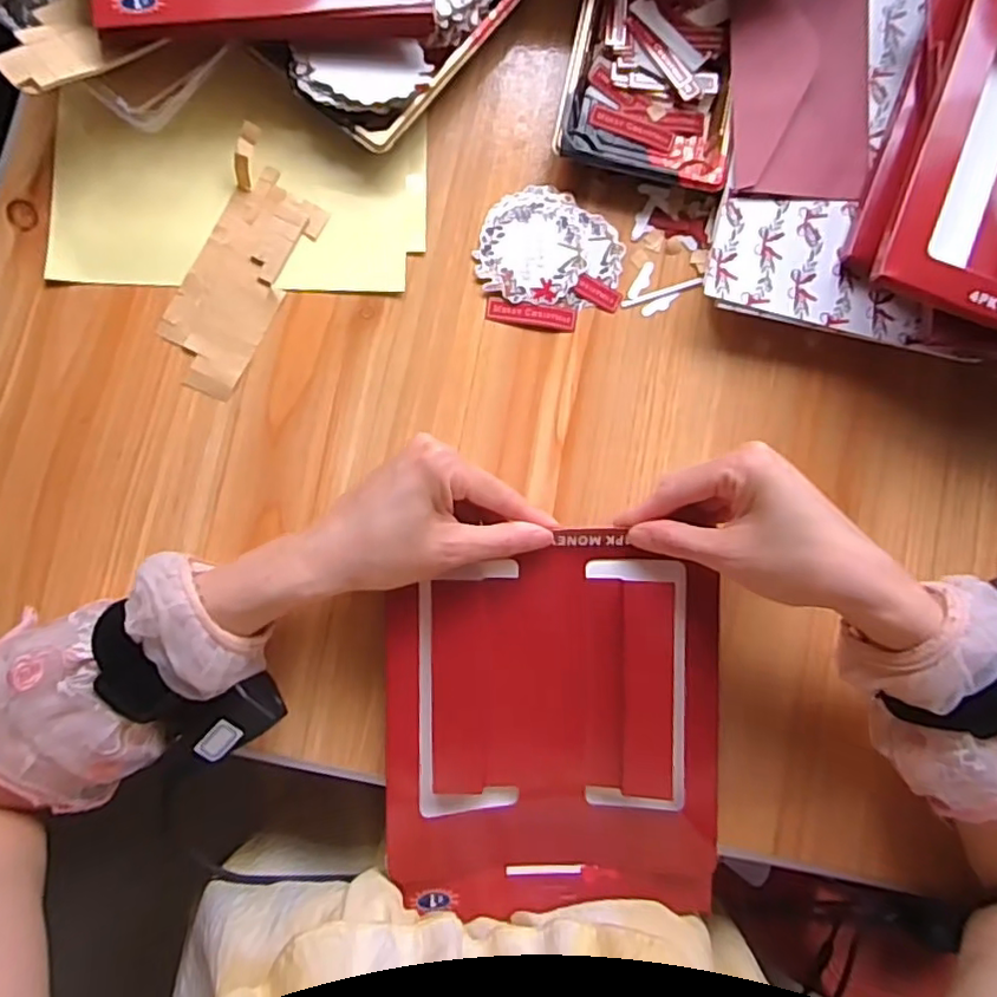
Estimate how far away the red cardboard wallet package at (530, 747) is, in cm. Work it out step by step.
Endpoints: (560, 530), (560, 908)
Actual span ≈ 22.5 cm
Apparent span = 908 − 530 = 378 px
Focal length ≈ 670 px
Distance from the camera = focal length × actual span ÷ apparent span = 670 × 22.5 ÷ 378 = 39.9 cm
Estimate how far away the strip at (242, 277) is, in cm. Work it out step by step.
Endpoints: (279, 173), (189, 386)
Actual span ≈ 14.7 cm
Apparent span = √((279 − 189)² + (386 − 173)²) = 231 px
Distance from the camera = focal length × actual span ÷ apparent span = 670 × 14.7 ÷ 231 = 42.6 cm
